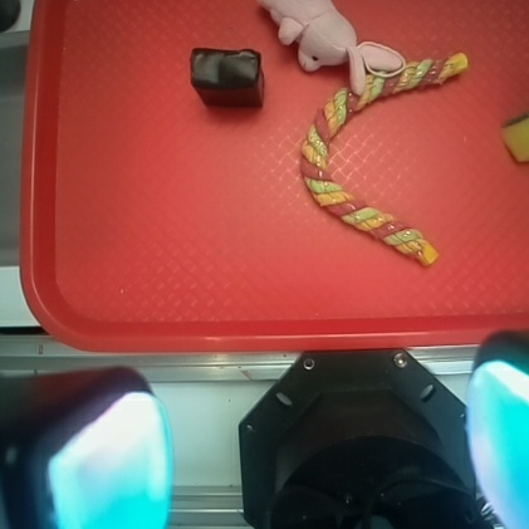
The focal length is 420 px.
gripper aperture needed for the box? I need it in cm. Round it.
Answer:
~4 centimetres.
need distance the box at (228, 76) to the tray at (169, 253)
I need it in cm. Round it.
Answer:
~12 centimetres.
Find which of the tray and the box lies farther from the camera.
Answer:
The tray.
